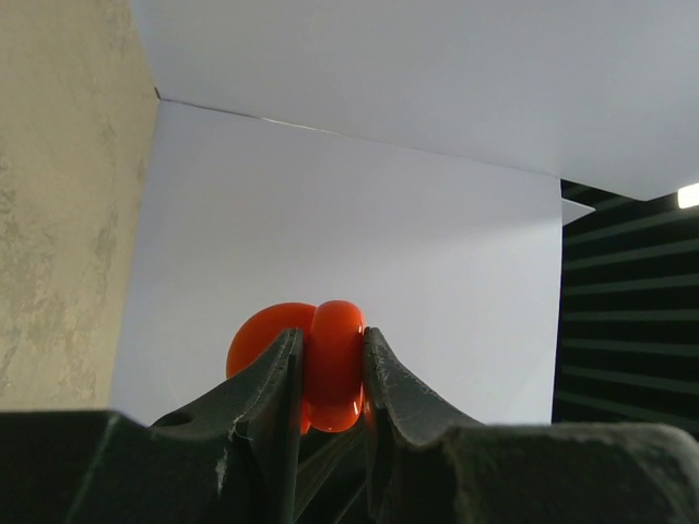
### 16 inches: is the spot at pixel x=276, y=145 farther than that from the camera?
yes

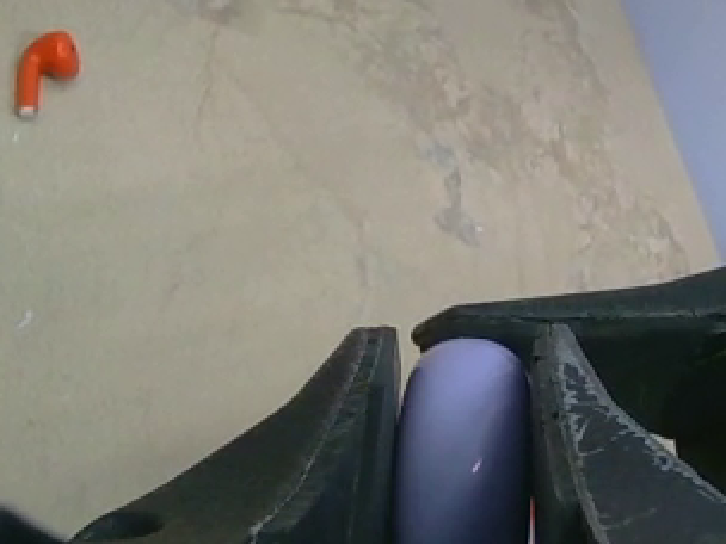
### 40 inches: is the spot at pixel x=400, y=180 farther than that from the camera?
no

